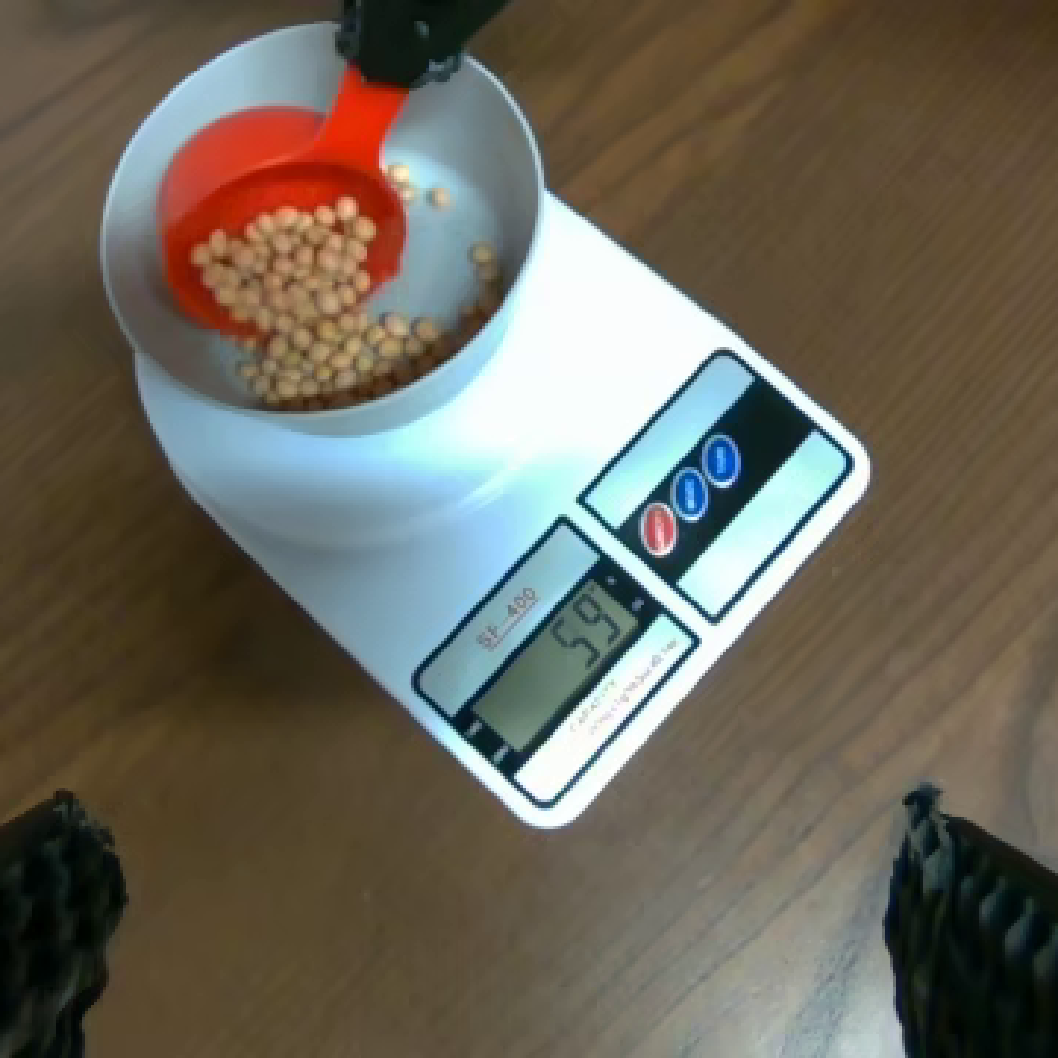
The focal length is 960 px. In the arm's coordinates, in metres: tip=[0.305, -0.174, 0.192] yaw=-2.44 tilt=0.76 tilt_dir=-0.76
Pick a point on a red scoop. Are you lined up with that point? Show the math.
Red scoop: pixel (271, 160)
Going straight down, the gripper lands at: (575, 835)
Offset right in the picture ≈ -0.070 m
Offset up in the picture ≈ 0.161 m
Picture right, in the arm's axes = (cos(yaw), sin(yaw)) = (cos(-2.44), sin(-2.44)) = (-0.764, -0.645)
Picture up, in the arm's axes = (-sin(yaw), cos(yaw)) = (0.645, -0.764)
Move = offset right × picture right + offset up × picture up = -0.070 × (-0.764, -0.645) + 0.161 × (0.645, -0.764) = (0.157, -0.078) m
Goal = tip + move = (0.305, -0.174) + (0.157, -0.078) = (0.462, -0.252) m
Length of the move = √(0.157² + (-0.078)²) = 0.175 m
Lined up (within 0.02 m)? 0.175 ≥ 0.02, so no
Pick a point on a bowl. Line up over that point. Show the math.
Bowl: pixel (459, 142)
Going straight down, the gripper lands at: (575, 835)
Offset right in the picture ≈ -0.028 m
Offset up in the picture ≈ 0.194 m
Picture right, in the arm's axes = (cos(yaw), sin(yaw)) = (cos(-2.44), sin(-2.44)) = (-0.764, -0.645)
Picture up, in the arm's axes = (-sin(yaw), cos(yaw)) = (0.645, -0.764)
Move = offset right × picture right + offset up × picture up = -0.028 × (-0.764, -0.645) + 0.194 × (0.645, -0.764) = (0.147, -0.130) m
Goal = tip + move = (0.305, -0.174) + (0.147, -0.130) = (0.452, -0.304) m
Length of the move = √(0.147² + (-0.130)²) = 0.196 m
Already lined up (within 0.02 m)? 0.196 ≥ 0.02, so no
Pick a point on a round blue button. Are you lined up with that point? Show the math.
Round blue button: pixel (721, 451)
Going straight down, the gripper lands at: (575, 835)
Offset right in the picture ≈ 0.047 m
Offset up in the picture ≈ 0.112 m
Picture right, in the arm's axes = (cos(yaw), sin(yaw)) = (cos(-2.44), sin(-2.44)) = (-0.764, -0.645)
Picture up, in the arm's axes = (-sin(yaw), cos(yaw)) = (0.645, -0.764)
Move = offset right × picture right + offset up × picture up = 0.047 × (-0.764, -0.645) + 0.112 × (0.645, -0.764) = (0.036, -0.116) m
Goal = tip + move = (0.305, -0.174) + (0.036, -0.116) = (0.341, -0.290) m
Length of the move = √(0.036² + (-0.116)²) = 0.121 m
Lined up (within 0.02 m)? 0.121 ≥ 0.02, so no
